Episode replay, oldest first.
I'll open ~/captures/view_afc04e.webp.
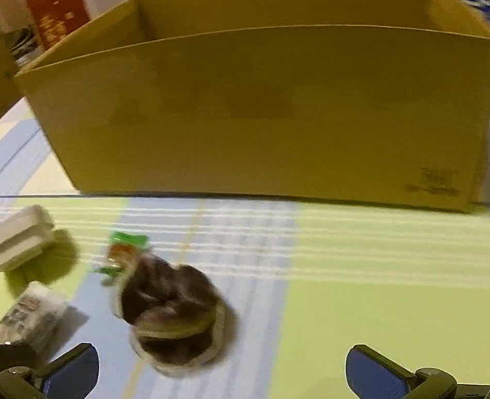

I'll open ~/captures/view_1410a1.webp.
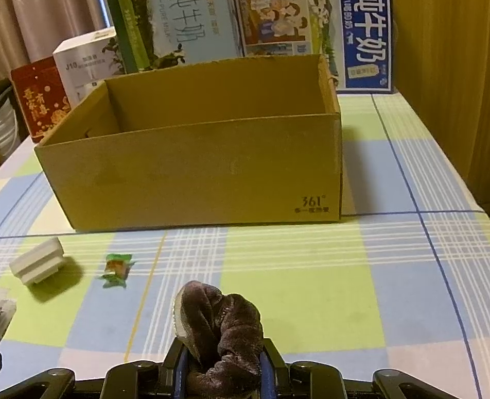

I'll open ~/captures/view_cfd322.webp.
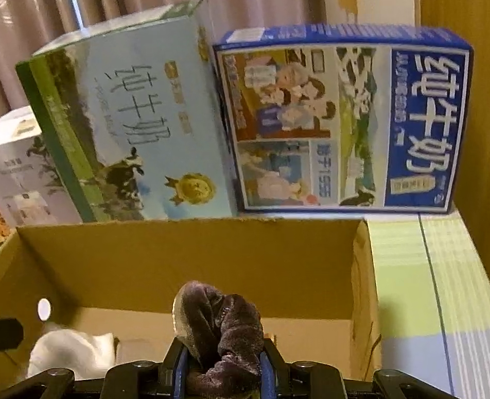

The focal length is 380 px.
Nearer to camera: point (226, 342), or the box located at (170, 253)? Point (226, 342)
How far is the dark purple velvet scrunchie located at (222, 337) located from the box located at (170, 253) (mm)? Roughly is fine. ~218mm
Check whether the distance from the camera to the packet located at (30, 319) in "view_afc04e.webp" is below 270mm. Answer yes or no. Yes
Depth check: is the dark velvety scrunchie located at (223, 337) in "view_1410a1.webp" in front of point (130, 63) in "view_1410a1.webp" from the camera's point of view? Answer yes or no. Yes
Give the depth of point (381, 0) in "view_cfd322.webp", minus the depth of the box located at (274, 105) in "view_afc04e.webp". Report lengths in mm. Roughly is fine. 320mm
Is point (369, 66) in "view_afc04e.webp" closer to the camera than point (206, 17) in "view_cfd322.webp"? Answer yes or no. Yes
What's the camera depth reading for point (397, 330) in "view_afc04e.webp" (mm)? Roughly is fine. ~195mm
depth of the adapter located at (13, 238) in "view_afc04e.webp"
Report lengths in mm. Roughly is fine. ~239mm
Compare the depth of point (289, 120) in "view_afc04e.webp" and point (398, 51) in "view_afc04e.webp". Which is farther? Point (289, 120) in "view_afc04e.webp"
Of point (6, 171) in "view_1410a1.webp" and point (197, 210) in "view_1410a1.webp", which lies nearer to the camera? Point (197, 210) in "view_1410a1.webp"
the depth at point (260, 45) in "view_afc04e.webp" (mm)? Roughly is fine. ~206mm
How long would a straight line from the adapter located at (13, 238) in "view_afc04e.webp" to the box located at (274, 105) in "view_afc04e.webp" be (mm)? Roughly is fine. ~201mm
